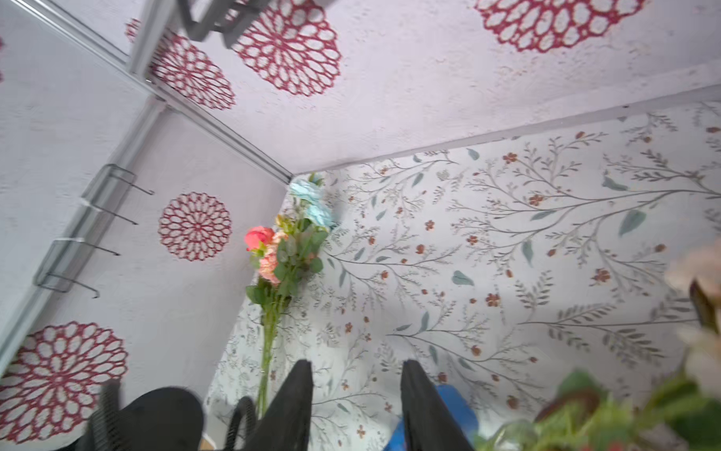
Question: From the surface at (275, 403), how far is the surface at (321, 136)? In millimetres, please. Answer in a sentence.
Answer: The distance of the surface at (275, 403) from the surface at (321, 136) is about 609 millimeters.

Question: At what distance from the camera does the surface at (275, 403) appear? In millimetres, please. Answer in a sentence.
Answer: The distance between the lens and the surface at (275, 403) is 72 millimeters.

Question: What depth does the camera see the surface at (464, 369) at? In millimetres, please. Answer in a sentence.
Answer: The surface at (464, 369) sits 321 millimeters from the camera.

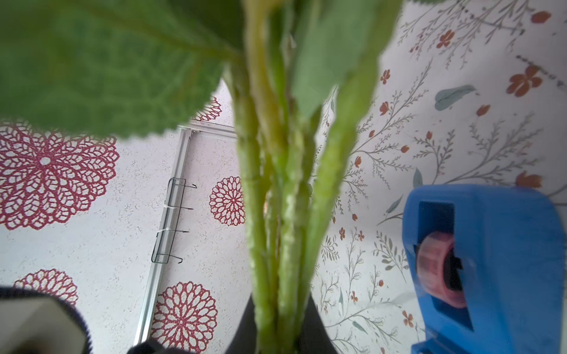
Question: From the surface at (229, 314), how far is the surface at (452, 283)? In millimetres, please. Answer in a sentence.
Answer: The distance of the surface at (229, 314) from the surface at (452, 283) is about 696 millimeters.

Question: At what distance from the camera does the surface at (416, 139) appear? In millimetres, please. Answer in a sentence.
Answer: The distance between the lens and the surface at (416, 139) is 200 millimeters.

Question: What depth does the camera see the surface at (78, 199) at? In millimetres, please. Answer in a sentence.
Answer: The surface at (78, 199) sits 604 millimeters from the camera.

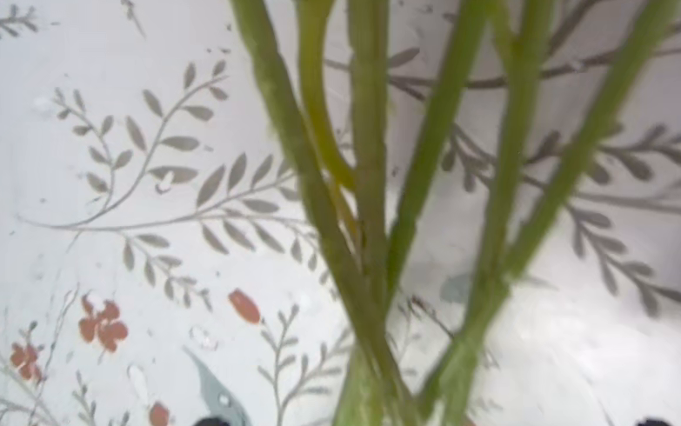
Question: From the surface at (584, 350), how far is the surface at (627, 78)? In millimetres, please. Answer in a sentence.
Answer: The distance of the surface at (584, 350) from the surface at (627, 78) is about 55 millimeters.

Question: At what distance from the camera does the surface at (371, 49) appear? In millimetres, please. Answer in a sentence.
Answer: The distance between the lens and the surface at (371, 49) is 113 millimeters.

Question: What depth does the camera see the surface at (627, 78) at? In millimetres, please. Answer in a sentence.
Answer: The surface at (627, 78) sits 97 millimeters from the camera.

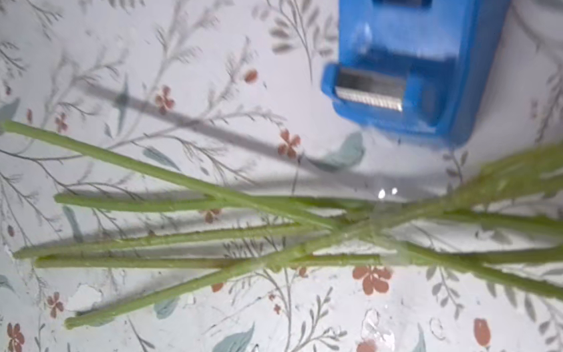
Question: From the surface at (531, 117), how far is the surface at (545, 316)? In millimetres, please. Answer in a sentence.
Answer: The distance of the surface at (531, 117) from the surface at (545, 316) is about 68 millimeters.

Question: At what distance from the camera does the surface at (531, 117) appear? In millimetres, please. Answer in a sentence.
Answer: The distance between the lens and the surface at (531, 117) is 151 millimeters.

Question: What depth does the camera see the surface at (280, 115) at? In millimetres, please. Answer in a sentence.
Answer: The surface at (280, 115) sits 217 millimeters from the camera.

